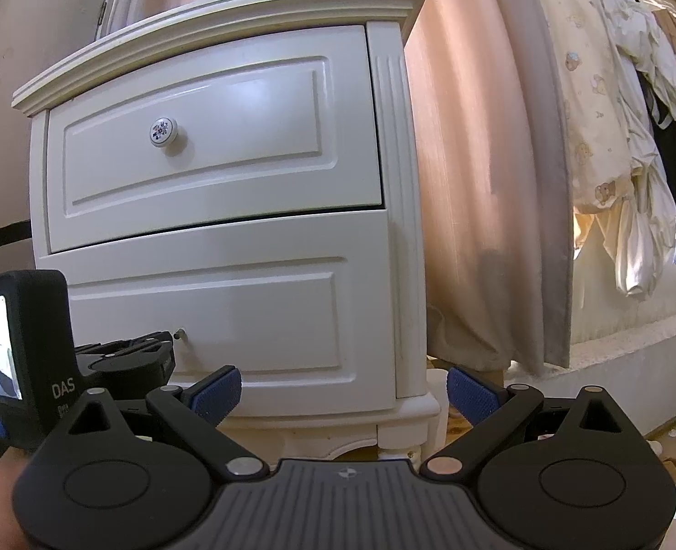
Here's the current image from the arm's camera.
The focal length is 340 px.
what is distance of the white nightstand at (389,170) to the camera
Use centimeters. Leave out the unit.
29

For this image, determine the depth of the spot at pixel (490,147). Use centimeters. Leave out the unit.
75

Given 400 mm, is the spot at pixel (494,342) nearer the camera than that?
No.

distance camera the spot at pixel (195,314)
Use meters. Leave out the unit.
0.31

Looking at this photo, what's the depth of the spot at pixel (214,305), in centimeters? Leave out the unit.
31

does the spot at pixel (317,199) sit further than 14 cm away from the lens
Yes.

